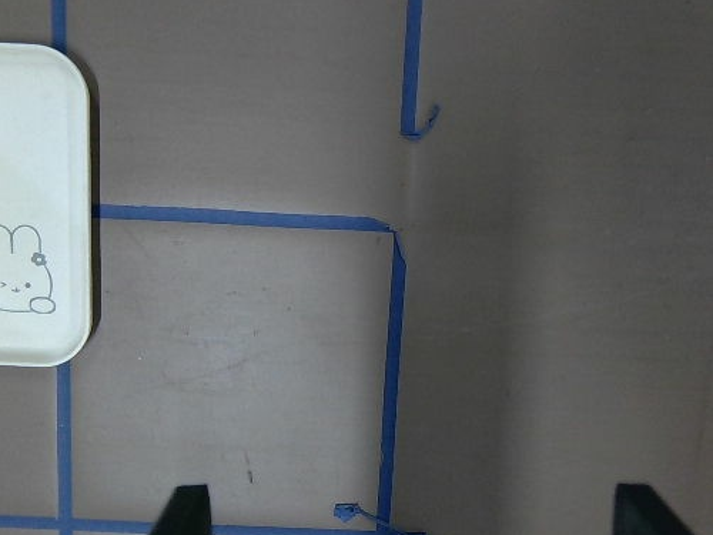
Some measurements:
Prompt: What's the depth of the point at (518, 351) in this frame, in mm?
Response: Maybe 486 mm.

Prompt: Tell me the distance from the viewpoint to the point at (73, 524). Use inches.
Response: Looks like 20.0 in.

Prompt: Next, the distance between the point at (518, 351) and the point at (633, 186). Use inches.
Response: The distance is about 5.7 in.

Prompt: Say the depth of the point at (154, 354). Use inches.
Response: Looks like 19.1 in.

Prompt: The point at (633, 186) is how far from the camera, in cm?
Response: Roughly 46.7 cm from the viewpoint.

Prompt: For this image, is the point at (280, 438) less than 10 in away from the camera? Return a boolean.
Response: False

